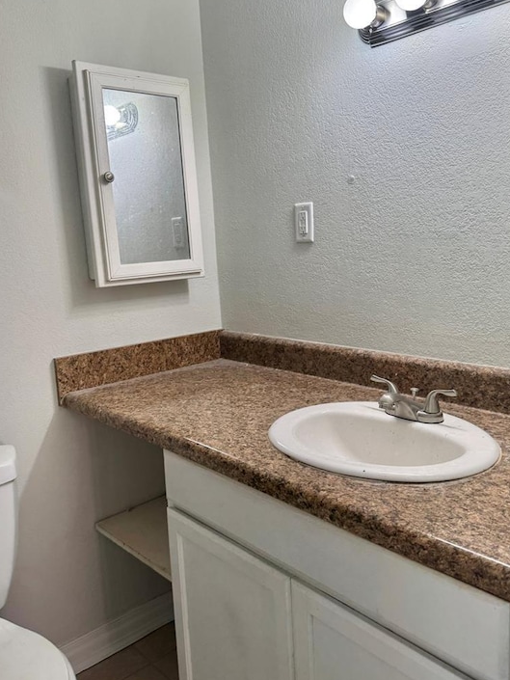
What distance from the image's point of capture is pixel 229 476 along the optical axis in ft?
3.61

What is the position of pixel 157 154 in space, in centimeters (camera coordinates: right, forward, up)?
(-29, 169, 55)

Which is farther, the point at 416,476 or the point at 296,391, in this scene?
the point at 296,391

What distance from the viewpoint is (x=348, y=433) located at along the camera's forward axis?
1.30 metres

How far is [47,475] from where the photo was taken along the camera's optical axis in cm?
167

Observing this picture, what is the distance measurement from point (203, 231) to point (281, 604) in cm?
121

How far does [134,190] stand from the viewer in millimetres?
1651

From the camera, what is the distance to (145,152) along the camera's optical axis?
1664 millimetres

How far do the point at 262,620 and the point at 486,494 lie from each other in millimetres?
512

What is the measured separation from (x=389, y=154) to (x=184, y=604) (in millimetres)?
1168

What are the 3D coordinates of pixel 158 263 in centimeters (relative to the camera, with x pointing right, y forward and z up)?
(-28, 170, 23)

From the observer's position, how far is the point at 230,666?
1.24 metres

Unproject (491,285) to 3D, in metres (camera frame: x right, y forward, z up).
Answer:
(0.51, 1.23, 0.12)

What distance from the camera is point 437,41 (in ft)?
4.03

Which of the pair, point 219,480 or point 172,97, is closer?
point 219,480

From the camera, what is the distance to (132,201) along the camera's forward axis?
1.65 metres

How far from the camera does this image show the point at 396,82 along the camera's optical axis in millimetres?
1326

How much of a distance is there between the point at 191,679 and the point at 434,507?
88cm

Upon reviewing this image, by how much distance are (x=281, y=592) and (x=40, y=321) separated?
97cm

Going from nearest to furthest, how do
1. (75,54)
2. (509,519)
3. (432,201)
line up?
(509,519) < (432,201) < (75,54)

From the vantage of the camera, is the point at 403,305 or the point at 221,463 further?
the point at 403,305

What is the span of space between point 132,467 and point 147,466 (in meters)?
0.05

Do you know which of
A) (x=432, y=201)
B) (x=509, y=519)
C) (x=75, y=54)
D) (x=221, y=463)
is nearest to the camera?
(x=509, y=519)
